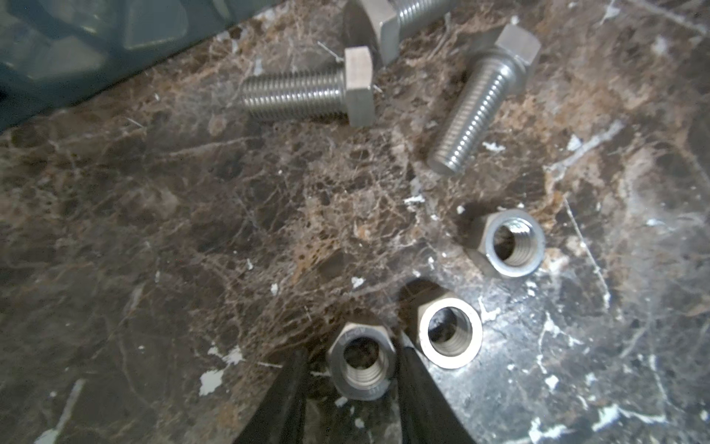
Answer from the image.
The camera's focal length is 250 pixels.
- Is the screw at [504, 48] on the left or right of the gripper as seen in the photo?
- right
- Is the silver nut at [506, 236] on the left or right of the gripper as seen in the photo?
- right
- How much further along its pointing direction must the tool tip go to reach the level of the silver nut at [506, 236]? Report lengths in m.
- 0.029m
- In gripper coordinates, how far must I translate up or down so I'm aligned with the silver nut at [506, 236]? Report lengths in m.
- up by 0.035m
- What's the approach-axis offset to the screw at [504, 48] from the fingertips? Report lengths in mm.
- 41mm
